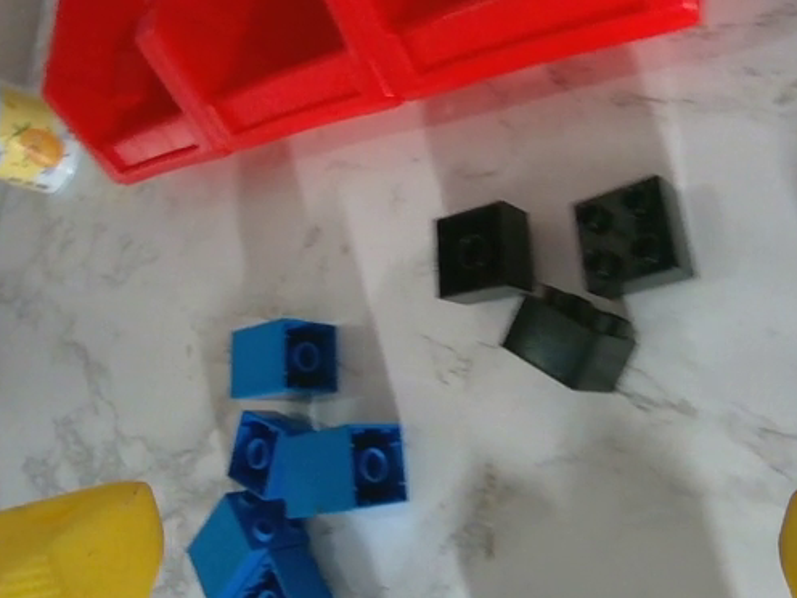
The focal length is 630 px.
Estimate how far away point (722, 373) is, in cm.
19.5
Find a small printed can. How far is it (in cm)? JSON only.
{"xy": [12, 140], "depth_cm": 47.4}
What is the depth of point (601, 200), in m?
0.208
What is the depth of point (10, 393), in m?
0.513
